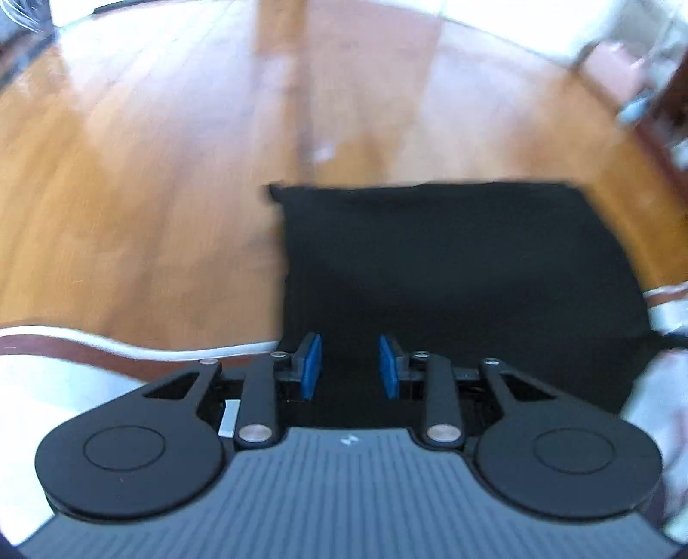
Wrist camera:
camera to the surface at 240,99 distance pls 0.389 m
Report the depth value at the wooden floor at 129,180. 0.297 m
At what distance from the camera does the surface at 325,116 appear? 0.393 m
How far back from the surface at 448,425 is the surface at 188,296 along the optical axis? 0.187 m
